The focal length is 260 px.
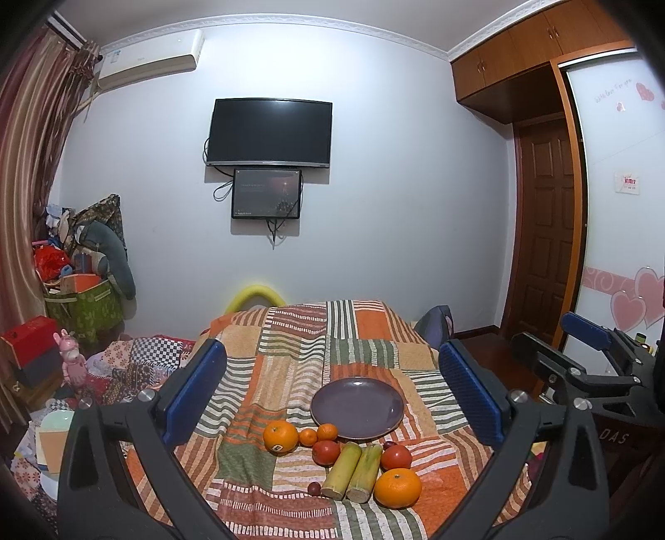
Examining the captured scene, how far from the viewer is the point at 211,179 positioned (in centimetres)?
133.9

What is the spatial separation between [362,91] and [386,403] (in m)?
1.771

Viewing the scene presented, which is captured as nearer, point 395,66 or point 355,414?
point 355,414

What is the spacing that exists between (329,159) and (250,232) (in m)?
0.636

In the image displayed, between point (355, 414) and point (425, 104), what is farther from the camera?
point (425, 104)

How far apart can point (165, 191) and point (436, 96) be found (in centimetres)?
204.7

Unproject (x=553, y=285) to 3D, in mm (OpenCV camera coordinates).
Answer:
(1753, 138, 1476)

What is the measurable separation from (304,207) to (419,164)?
0.863 m

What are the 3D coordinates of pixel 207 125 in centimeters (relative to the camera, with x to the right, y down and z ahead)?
(-78.2, -87.9, 125.7)

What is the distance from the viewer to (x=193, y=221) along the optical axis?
4.452ft

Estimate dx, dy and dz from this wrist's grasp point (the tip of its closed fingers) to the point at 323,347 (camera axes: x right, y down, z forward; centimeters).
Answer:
(-3.0, 19.0, 56.6)

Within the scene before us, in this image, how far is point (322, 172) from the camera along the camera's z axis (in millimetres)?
1490

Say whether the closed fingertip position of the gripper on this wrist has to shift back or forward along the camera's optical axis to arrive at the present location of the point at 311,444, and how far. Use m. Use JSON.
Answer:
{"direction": "forward", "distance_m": 0.238}

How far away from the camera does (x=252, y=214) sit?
1.362m

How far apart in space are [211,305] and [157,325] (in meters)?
0.457

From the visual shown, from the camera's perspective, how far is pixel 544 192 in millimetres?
1513

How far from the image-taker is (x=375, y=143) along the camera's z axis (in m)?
1.527

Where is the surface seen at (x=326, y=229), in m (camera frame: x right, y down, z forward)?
(-0.047, -0.234, 1.563)

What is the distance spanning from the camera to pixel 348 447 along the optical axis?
34.0 centimetres

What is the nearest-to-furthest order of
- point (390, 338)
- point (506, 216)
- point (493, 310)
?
point (390, 338) < point (506, 216) < point (493, 310)

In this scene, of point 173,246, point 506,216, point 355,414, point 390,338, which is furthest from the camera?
point 506,216

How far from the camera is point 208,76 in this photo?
3.853 feet

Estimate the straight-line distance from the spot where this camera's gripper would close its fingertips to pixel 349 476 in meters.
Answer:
0.311

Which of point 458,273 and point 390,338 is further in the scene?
point 458,273

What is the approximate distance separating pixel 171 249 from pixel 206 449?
136.2 centimetres

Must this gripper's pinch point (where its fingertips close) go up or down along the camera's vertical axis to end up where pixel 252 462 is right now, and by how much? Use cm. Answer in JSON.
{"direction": "down", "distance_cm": 27.4}

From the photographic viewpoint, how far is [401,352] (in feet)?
2.377
